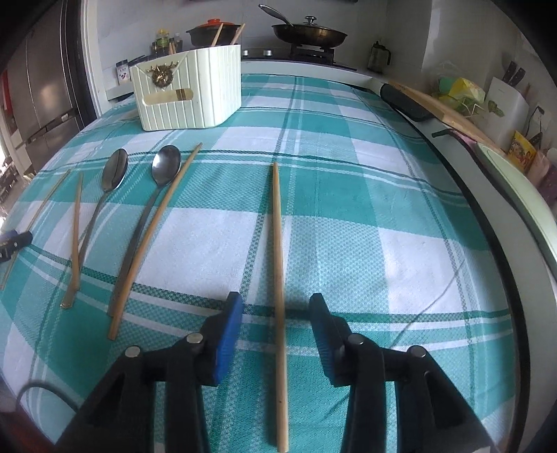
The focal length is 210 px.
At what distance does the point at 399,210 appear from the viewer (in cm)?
18.3

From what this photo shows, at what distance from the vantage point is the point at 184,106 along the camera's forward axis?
245 mm

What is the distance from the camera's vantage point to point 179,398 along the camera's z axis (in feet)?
0.147

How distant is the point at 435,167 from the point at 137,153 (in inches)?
17.42

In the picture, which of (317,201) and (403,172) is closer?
(317,201)

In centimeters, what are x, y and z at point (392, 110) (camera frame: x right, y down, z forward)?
(30.3, -33.5, 41.5)

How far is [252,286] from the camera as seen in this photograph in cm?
13.3

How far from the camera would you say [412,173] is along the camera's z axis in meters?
0.229

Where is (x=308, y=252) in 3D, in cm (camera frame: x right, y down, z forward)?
(2.4, 0.9, 15.0)

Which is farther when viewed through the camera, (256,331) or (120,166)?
(120,166)

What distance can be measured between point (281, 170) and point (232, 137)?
10.0 centimetres

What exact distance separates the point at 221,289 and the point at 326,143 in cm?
22.2

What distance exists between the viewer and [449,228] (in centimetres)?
17.3

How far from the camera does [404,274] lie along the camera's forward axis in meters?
0.140

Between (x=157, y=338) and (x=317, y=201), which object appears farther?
(x=317, y=201)

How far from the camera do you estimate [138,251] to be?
144mm

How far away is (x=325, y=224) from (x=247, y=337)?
10.2 centimetres

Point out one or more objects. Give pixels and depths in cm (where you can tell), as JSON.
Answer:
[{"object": "chopstick", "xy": [147, 237], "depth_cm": 15.3}, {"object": "cutting board", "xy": [434, 101]}, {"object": "pan", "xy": [309, 35]}]
